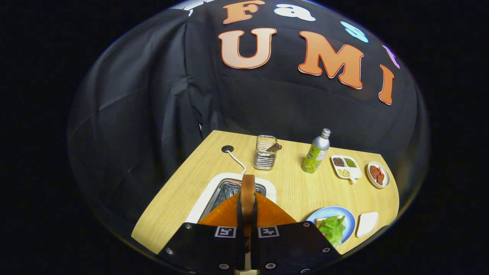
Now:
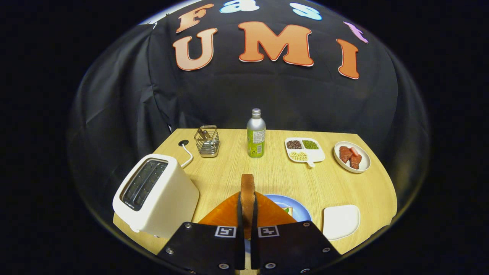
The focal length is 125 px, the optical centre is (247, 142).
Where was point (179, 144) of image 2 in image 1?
[223, 150]
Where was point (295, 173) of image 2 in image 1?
[341, 188]
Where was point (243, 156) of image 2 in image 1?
[298, 170]
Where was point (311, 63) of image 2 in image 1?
[361, 86]
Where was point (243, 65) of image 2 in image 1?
[300, 76]
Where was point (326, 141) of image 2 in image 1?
[360, 160]
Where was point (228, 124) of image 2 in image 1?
[269, 132]
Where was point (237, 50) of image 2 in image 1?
[296, 59]
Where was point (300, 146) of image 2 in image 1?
[343, 164]
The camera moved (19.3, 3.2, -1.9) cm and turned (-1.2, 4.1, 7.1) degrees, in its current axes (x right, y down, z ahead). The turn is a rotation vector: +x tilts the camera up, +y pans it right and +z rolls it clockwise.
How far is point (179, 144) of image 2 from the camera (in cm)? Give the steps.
Same point in image 1: (223, 150)
Lens distortion: too large to triangulate
Depth by eye ~ 54.5 cm
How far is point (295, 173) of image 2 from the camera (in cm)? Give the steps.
Same point in image 1: (341, 188)
Lens distortion: too large to triangulate
Depth by eye ~ 38.9 cm
